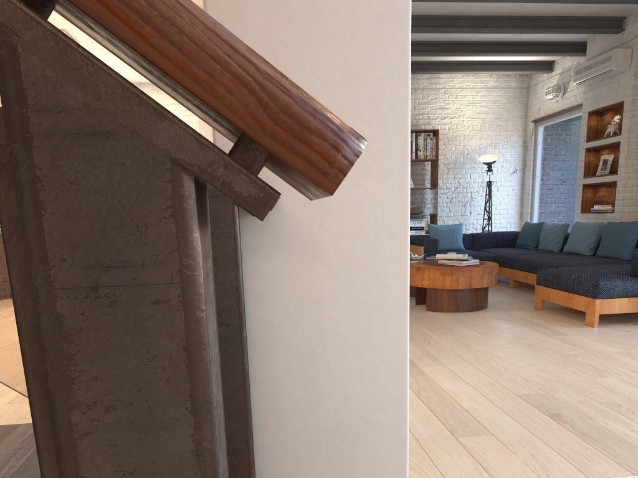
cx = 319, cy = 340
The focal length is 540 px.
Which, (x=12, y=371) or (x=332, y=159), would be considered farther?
(x=12, y=371)

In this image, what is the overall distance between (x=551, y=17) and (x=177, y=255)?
23.6ft

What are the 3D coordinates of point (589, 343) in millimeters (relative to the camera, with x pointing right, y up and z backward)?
(2004, -23, -4029)

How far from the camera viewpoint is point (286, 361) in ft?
4.37

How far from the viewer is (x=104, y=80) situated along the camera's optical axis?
0.26 m

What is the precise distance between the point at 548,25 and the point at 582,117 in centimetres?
141

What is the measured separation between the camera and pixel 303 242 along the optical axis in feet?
4.17

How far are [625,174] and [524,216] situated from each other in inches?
107

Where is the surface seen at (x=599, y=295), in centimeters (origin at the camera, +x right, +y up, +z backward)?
(231, 36, -447)

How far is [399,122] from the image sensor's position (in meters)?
1.24

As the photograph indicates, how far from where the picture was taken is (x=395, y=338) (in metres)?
1.35

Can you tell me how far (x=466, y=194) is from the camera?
29.0 feet

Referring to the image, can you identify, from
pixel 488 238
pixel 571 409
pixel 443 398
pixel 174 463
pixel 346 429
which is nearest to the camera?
pixel 174 463

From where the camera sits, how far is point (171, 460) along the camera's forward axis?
12.2 inches

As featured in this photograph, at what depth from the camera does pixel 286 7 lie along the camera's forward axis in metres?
1.16

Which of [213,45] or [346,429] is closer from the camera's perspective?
[213,45]

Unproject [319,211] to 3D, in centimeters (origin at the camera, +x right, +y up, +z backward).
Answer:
(0, 30, -126)

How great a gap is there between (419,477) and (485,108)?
8057mm

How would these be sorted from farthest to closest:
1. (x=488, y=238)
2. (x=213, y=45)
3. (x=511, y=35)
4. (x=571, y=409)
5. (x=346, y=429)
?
(x=488, y=238) > (x=511, y=35) > (x=571, y=409) > (x=346, y=429) > (x=213, y=45)

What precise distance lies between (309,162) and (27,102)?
0.46 feet

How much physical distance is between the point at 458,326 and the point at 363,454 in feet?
11.6

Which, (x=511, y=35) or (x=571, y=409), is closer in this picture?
(x=571, y=409)

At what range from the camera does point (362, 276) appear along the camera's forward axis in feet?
4.28
